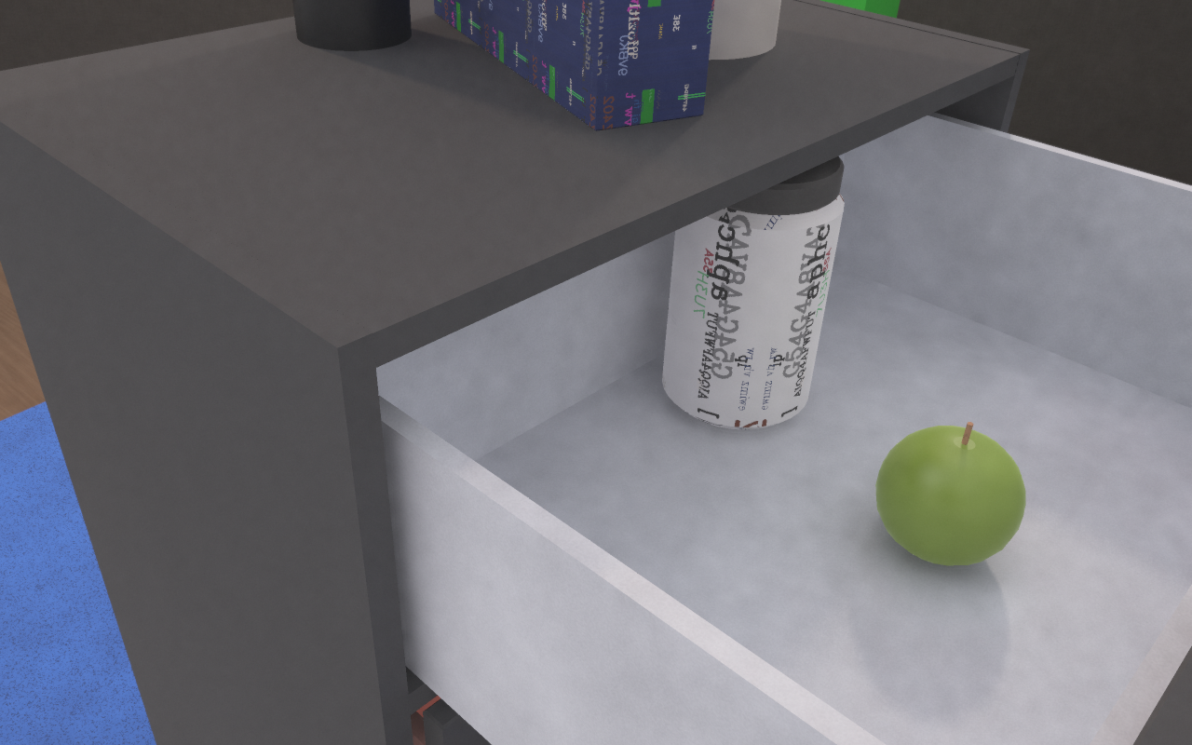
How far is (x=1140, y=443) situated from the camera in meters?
0.523

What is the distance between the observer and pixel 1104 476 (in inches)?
19.65

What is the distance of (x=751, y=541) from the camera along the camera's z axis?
17.74 inches

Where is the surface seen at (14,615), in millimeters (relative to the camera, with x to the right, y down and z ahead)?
(-593, 248, 1032)

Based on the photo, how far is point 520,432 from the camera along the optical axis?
0.508 meters

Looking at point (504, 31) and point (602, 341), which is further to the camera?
point (602, 341)

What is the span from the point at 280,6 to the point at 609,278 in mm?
3000

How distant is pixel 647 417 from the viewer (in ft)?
1.724

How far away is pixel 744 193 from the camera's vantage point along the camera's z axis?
407 mm

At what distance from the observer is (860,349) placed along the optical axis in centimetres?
58.9

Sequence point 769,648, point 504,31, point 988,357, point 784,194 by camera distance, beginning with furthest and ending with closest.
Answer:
1. point 988,357
2. point 504,31
3. point 784,194
4. point 769,648

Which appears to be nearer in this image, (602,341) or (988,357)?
(602,341)

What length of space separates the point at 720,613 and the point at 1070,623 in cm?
14.5

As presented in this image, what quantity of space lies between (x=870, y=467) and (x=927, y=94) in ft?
0.605

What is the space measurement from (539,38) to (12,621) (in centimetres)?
89.5

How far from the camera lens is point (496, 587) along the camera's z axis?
314 millimetres

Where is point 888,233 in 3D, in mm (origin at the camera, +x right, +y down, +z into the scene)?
(185, -88, 640)

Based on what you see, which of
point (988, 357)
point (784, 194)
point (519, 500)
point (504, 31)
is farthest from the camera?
point (988, 357)

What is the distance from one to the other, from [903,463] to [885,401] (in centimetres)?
12.5

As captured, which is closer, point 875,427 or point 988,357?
point 875,427

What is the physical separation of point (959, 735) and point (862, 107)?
27.7 centimetres

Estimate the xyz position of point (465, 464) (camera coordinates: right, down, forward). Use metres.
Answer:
(-0.040, 0.028, 0.308)

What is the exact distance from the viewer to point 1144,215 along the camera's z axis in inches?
20.88
